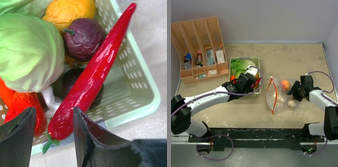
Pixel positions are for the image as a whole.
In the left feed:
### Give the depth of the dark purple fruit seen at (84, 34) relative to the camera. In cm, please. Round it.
17 centimeters

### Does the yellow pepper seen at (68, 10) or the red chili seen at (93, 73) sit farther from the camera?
the yellow pepper

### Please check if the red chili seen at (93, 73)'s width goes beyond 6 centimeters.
no

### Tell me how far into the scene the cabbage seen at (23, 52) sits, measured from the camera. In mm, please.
145 millimeters

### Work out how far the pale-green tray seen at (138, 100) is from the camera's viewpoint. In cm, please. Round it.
18 centimeters

